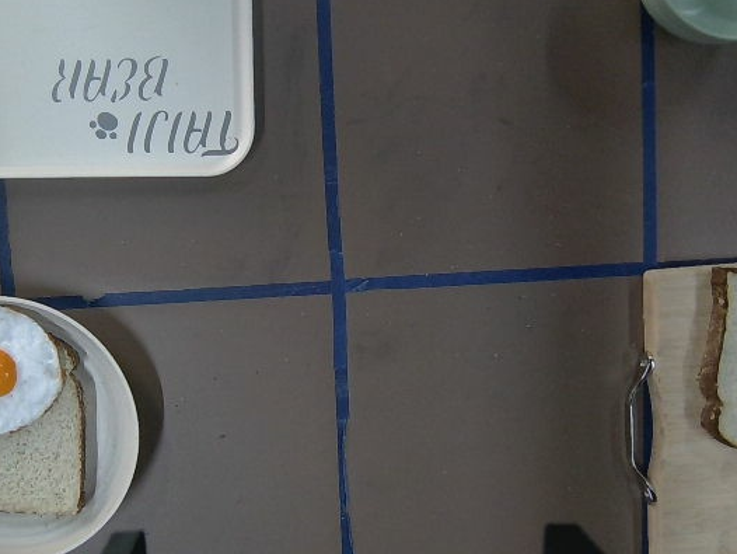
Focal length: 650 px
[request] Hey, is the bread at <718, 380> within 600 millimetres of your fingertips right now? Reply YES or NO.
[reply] YES
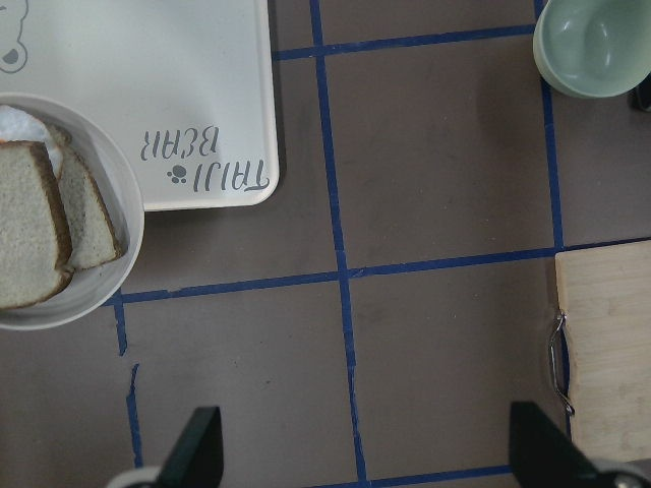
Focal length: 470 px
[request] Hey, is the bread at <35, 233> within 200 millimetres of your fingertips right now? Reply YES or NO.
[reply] NO
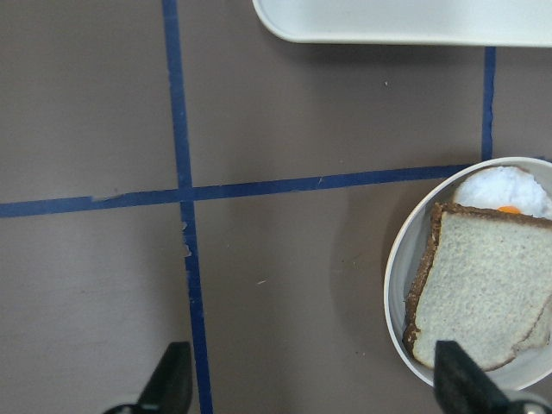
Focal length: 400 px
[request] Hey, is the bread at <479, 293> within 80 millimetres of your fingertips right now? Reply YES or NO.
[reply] NO
